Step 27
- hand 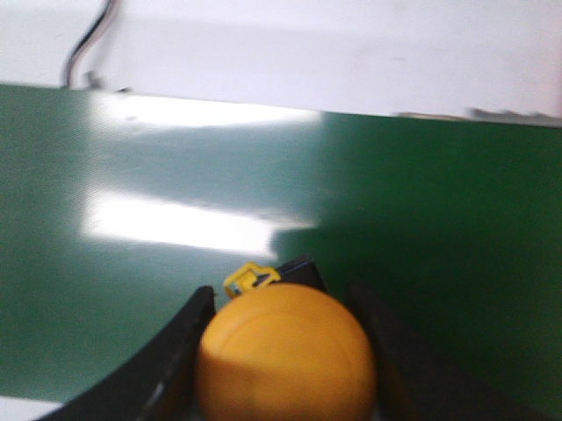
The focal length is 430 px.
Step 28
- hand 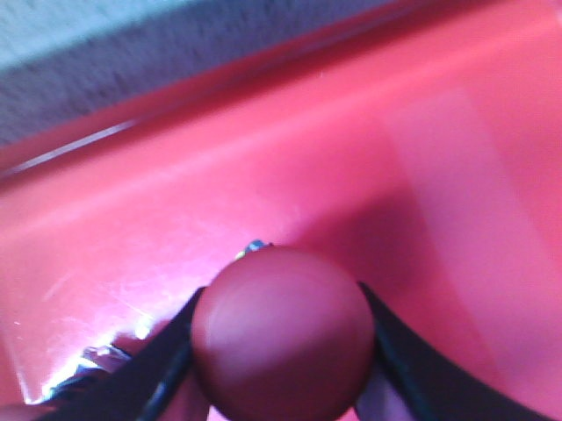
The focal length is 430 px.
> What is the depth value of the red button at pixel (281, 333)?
Estimated at 8.2 cm.
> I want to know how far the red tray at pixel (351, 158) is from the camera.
Depth: 19.0 cm.
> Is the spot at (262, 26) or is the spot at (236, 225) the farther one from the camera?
Looks like the spot at (236, 225).
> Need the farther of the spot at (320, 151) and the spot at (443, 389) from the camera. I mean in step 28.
The more distant is the spot at (320, 151).
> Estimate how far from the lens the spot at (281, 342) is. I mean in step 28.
It's roughly 8.2 cm from the lens.
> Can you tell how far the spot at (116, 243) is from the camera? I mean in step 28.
The depth is 18.6 cm.
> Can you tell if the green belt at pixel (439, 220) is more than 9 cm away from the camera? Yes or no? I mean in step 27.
yes
